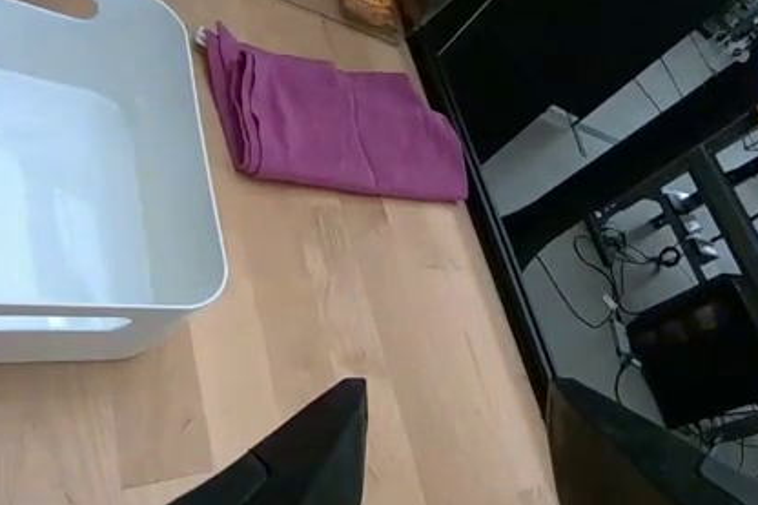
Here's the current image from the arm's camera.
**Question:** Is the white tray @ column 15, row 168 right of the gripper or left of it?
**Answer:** Left.

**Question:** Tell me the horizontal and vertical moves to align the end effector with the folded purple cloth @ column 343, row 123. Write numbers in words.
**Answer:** Six centimetres to the left / two centimetres up.

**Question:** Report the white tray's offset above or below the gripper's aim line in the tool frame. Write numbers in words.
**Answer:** One centimetre up.

